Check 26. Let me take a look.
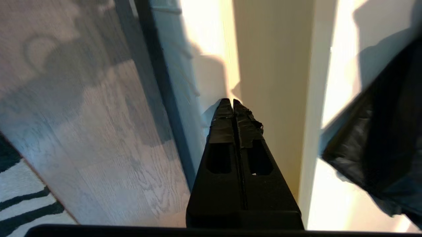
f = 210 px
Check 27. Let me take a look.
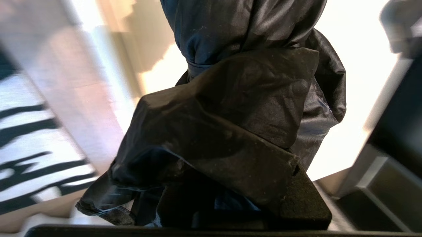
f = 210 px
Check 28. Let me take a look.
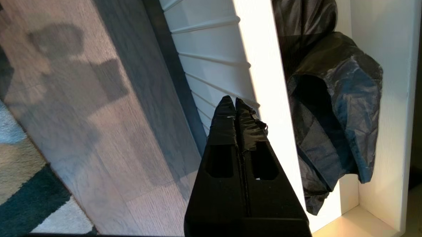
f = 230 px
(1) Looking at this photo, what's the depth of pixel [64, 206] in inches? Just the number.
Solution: 19.6
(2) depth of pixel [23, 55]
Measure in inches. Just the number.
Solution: 16.0
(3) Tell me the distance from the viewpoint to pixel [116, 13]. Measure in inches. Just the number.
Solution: 17.3
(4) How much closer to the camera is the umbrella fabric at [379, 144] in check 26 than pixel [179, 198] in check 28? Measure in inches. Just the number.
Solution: 18.3
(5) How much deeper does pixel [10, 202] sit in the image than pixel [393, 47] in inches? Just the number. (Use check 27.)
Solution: 17.4
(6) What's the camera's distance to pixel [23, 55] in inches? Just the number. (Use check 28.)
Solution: 16.0
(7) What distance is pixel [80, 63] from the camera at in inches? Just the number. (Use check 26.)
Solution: 17.8
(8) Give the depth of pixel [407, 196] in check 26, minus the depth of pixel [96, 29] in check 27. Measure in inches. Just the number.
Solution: -16.4
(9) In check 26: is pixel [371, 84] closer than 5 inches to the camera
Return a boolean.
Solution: False
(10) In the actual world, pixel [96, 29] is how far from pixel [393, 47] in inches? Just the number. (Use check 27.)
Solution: 24.8
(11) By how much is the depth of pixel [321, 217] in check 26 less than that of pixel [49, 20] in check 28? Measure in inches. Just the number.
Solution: 7.2
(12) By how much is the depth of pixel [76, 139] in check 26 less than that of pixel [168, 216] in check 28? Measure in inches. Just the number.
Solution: 3.4
